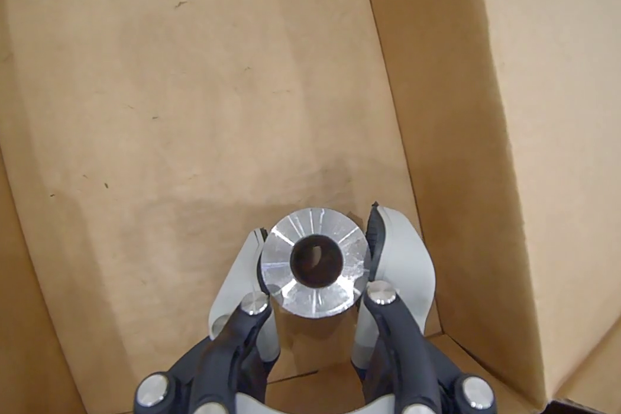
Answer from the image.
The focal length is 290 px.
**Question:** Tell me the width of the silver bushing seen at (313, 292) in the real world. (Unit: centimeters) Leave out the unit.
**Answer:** 3.8

